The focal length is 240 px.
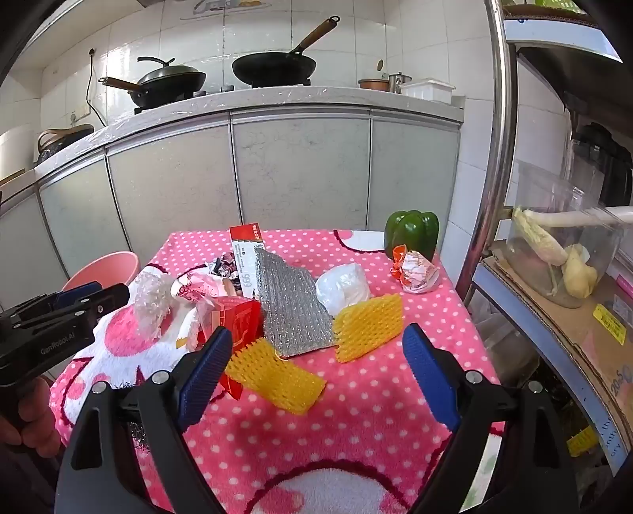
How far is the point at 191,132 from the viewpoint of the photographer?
1.665ft

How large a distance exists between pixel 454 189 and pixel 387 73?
64.7cm

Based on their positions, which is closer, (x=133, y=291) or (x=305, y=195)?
(x=133, y=291)

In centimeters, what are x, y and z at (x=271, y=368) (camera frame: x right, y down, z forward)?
(-4.0, 9.2, 19.2)

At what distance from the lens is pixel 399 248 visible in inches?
12.36

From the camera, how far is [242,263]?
0.28m

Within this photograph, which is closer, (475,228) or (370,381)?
(370,381)

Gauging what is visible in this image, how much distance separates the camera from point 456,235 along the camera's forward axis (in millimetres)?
841

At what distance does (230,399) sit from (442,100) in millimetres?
911

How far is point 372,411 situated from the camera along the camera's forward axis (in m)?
0.17

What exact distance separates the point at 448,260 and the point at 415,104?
2.067 ft

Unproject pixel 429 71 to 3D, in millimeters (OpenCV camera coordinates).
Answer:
(462, -783, 699)

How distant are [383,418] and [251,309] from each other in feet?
0.51

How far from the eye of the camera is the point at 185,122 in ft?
1.60

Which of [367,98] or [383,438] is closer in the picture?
[383,438]

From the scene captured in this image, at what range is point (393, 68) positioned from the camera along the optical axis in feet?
2.82

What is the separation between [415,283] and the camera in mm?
292

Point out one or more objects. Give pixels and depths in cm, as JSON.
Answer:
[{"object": "cabinets", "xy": [300, 173], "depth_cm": 64.9}]
